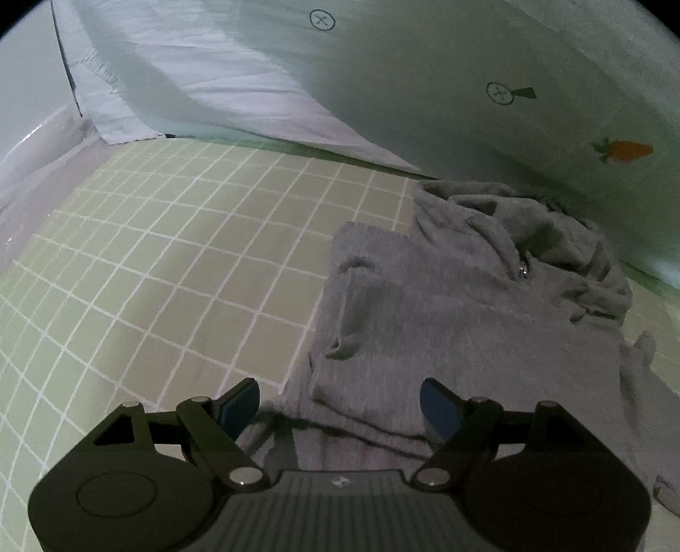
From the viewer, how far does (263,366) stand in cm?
19.8

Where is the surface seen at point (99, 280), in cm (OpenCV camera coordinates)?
(-22.2, -2.0, 22.4)

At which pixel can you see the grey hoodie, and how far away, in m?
(468, 306), 0.206 m

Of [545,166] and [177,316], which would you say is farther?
[545,166]

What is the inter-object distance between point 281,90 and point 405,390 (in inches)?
13.58

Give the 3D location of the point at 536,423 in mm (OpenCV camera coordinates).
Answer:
(58, 36, 75)

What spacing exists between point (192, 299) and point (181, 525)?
208 mm

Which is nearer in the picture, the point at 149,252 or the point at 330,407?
the point at 330,407

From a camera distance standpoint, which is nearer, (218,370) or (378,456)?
(378,456)

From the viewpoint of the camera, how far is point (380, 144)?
328 mm

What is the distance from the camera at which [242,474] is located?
0.192ft

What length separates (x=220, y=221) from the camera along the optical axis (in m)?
0.274

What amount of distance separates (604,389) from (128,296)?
0.401 m

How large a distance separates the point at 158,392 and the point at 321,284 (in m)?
0.145

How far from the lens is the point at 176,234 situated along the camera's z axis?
260 mm

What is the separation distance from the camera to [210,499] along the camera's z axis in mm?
48

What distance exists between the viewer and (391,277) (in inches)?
8.15

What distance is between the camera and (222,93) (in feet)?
1.024
